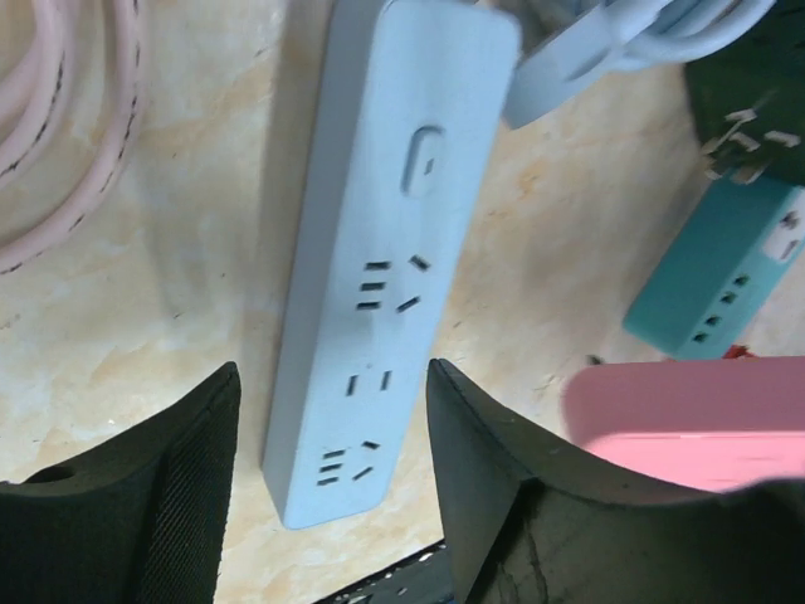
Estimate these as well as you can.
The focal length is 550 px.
<question>If the image centre were the origin and the x-axis pointed left, would the pink socket block at column 711, row 424's x value be negative or positive?
Options: positive | negative</question>
<answer>negative</answer>
<question>If you push the dark green socket cube at column 774, row 88 sideways from its right side, as seen from the camera, does it move away from the gripper or toward the gripper?
Options: toward the gripper | away from the gripper</question>
<answer>toward the gripper</answer>
<question>Suppose you skip the pink socket block at column 711, row 424 except when it is nearer the camera than the teal power strip at column 756, row 220. Do you skip the pink socket block at column 711, row 424?
Options: yes | no</question>
<answer>no</answer>
<question>Suppose both were swapped for identical balls at the same spots. Which ball would appear tinier, the teal power strip at column 756, row 220 or the pink socket block at column 711, row 424?
Options: the teal power strip | the pink socket block</question>
<answer>the teal power strip</answer>
<question>Using the usual image convention with the origin at the top-left corner, which has a greater row index: the dark green socket cube at column 774, row 88 or the pink socket block at column 711, row 424?
Options: the pink socket block | the dark green socket cube</question>
<answer>the pink socket block</answer>
<question>Is a rightward sweep from the image centre the one that risks meeting the teal power strip at column 756, row 220?
Options: no | yes</question>
<answer>yes</answer>
